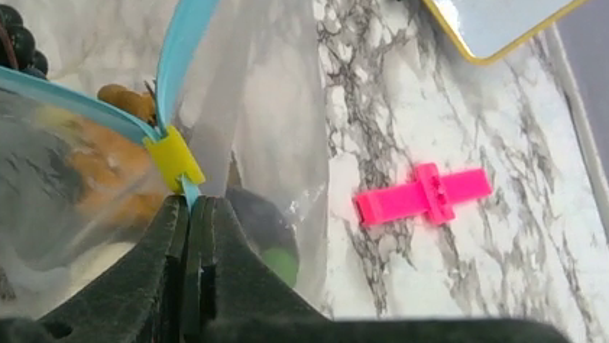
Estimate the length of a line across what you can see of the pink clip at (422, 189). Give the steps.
True size ≈ 3.9 cm
Edge pixels: (422, 165), (423, 213)
Size in pixels = √((423 - 422)² + (213 - 165)²) = 48 px
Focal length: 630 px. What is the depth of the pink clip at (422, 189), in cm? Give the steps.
Distance = focal length × true size / size in pixels = 630 × 3.9 / 48 = 51.2 cm
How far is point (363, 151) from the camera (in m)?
0.504
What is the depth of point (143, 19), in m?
0.443
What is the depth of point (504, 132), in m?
0.612
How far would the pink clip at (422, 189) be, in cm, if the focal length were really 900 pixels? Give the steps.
Distance = focal length × true size / size in pixels = 900 × 3.9 / 48 = 73.1 cm
